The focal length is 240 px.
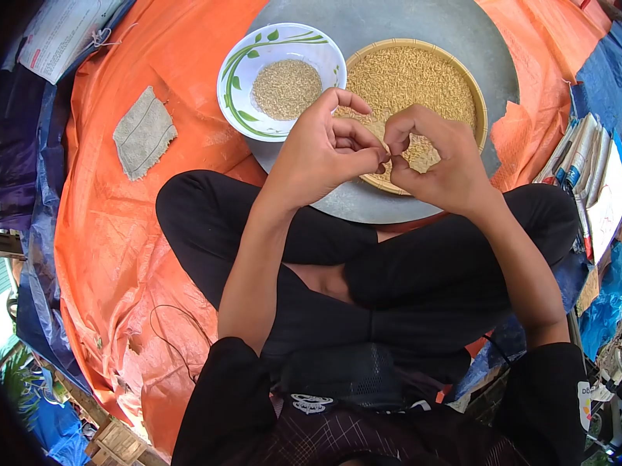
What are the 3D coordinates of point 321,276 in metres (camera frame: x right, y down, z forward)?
(0.016, 0.073, 0.392)

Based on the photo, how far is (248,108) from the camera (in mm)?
362

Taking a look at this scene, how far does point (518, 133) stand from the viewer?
0.301 meters

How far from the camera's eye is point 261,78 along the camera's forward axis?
13.80 inches

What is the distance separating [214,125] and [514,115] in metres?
0.595

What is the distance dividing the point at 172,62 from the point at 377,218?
57.5 centimetres

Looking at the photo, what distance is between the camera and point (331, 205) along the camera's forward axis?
396 millimetres

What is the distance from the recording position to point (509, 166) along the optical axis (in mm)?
329

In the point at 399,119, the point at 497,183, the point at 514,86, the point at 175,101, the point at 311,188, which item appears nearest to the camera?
the point at 399,119

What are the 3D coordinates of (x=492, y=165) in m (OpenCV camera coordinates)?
(0.296, -0.111, 0.300)

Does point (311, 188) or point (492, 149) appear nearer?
point (311, 188)

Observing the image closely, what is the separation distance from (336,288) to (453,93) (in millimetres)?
386

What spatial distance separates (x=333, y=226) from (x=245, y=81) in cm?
29.5

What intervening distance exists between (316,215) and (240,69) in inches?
11.19

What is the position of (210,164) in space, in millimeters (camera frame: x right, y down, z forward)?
(-197, -130, 421)

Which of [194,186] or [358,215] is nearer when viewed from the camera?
[194,186]

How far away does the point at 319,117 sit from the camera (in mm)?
195

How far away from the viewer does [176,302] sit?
544mm

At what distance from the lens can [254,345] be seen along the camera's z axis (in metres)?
0.305

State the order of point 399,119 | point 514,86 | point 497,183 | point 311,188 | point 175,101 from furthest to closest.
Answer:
1. point 175,101
2. point 497,183
3. point 514,86
4. point 311,188
5. point 399,119

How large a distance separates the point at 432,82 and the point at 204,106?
1.423 feet

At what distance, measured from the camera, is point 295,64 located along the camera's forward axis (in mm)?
341

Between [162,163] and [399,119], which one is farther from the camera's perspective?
[162,163]
